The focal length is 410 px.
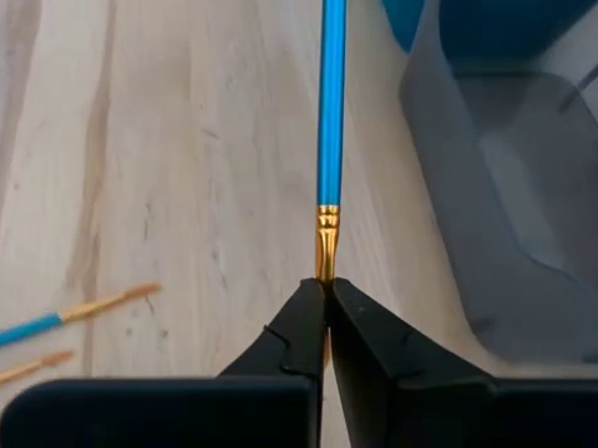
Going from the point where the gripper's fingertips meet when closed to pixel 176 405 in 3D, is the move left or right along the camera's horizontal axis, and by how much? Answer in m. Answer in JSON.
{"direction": "left", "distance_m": 0.017}

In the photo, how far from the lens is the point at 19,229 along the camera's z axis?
18.9cm

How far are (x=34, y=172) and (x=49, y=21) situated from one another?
11.5 centimetres

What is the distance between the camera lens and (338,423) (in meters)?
0.17

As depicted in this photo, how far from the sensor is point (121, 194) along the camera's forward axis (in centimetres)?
20.3

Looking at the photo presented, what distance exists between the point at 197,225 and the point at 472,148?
13.1cm

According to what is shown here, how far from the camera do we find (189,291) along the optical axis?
18.5 centimetres

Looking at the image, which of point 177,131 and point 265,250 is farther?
point 177,131

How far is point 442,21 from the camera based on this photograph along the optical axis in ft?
0.77

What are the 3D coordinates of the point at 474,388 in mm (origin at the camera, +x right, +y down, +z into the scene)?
(16, 16, 38)

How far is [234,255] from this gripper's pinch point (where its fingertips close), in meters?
0.09

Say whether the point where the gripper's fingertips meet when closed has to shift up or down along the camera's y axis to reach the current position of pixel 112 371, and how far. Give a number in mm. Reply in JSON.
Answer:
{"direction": "down", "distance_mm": 44}

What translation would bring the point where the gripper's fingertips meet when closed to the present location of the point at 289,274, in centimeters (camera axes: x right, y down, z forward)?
(-1.1, 0.6, 8.5)

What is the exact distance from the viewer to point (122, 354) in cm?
17.0

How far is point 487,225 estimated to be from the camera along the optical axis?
167 mm

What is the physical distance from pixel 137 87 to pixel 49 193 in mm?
81

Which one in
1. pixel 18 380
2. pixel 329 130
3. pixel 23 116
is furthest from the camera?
pixel 23 116

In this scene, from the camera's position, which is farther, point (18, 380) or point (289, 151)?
point (289, 151)

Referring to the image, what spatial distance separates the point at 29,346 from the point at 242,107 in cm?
16.2

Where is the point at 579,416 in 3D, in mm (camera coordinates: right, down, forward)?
(25, 17, 36)

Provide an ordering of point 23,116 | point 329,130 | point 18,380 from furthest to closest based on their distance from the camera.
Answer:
point 23,116
point 18,380
point 329,130

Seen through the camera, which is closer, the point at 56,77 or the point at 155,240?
the point at 155,240

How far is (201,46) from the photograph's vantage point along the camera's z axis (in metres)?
0.25

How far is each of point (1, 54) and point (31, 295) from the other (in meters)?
0.16

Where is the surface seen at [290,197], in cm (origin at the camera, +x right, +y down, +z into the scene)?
(-0.5, -1.4, 21.3)

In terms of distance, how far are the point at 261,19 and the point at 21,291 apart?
0.22 m

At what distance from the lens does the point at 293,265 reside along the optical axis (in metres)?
0.20
